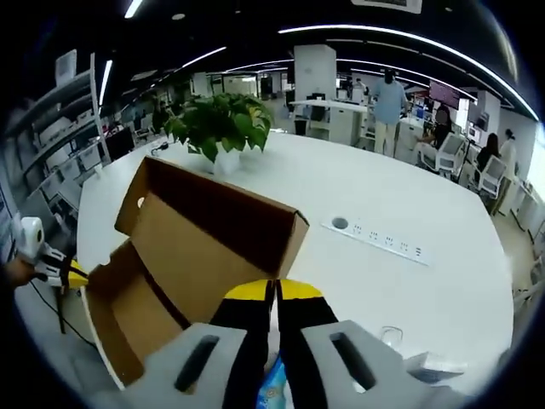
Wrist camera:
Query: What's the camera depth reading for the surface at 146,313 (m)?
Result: 0.22
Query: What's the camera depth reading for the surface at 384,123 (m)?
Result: 1.97
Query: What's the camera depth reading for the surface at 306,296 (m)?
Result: 0.08
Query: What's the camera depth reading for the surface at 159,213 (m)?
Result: 0.23
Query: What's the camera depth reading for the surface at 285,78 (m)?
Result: 4.87
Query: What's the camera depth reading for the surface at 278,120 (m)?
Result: 4.48
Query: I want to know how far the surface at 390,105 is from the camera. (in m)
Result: 1.77
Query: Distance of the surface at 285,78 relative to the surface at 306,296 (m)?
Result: 6.29
